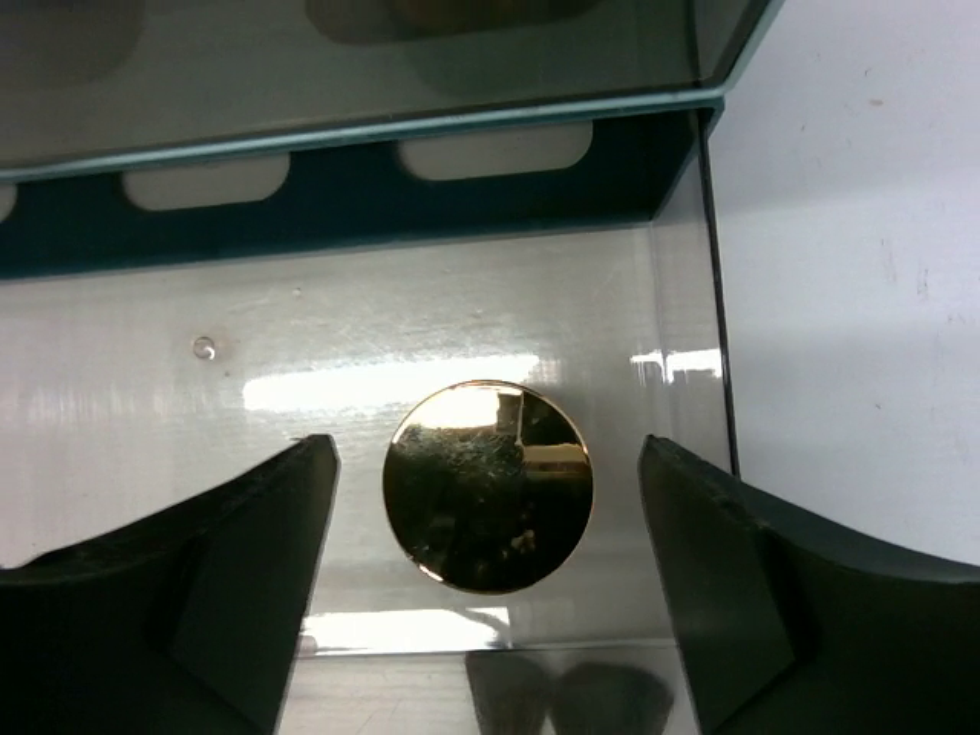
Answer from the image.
Would the gold jar be narrow enough for fingers opened to 2.5cm? Answer yes or no. -> no
To reach where the gold jar sits, must the open drawer located at (153, 383) move closer to the camera or farther from the camera? -> closer
left or right: which way does the gold jar go to reach the open drawer located at (153, 383)? -> left
